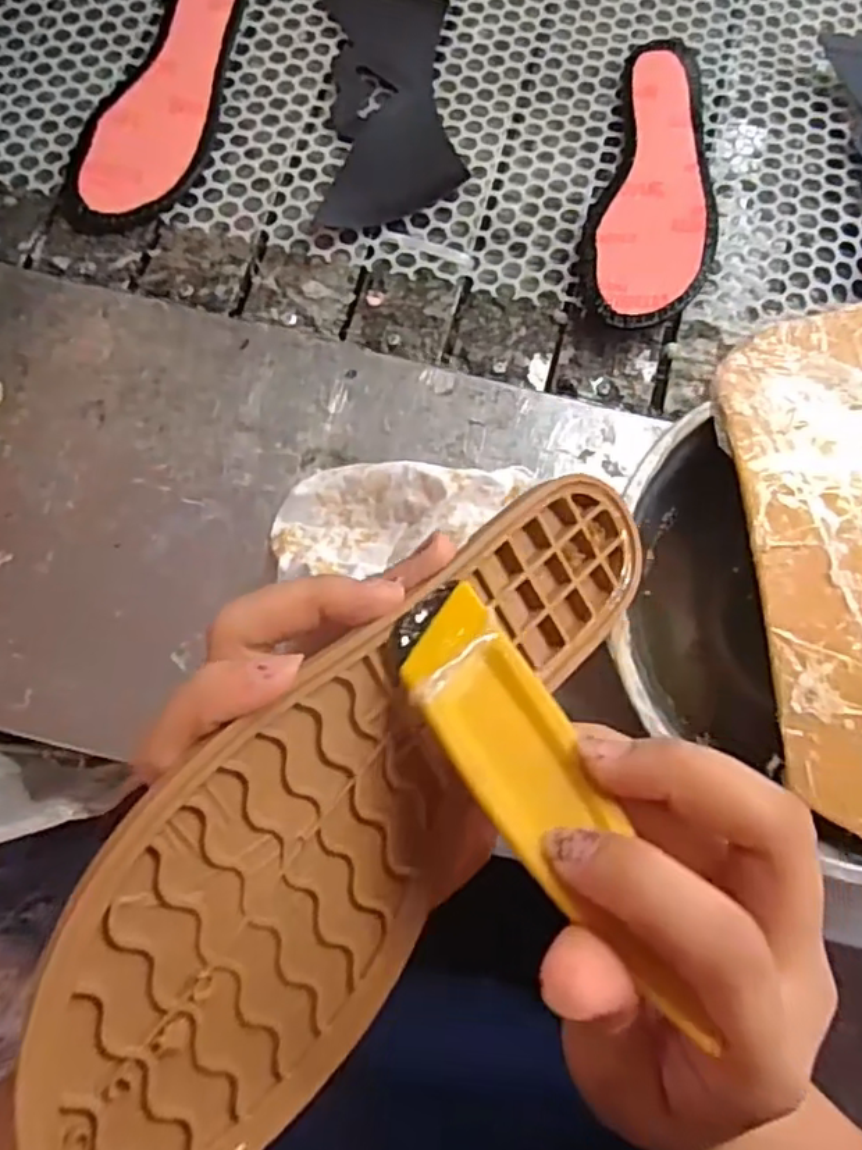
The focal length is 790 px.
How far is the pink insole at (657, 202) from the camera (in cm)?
51.2
